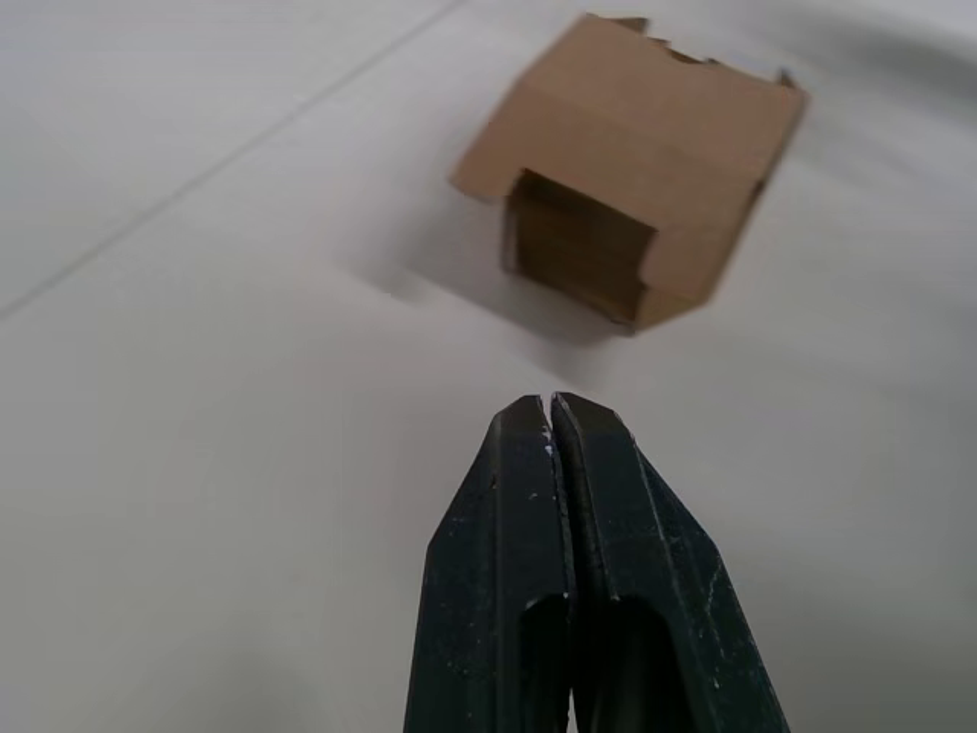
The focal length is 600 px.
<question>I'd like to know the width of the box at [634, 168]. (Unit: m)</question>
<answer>roughly 0.097 m</answer>
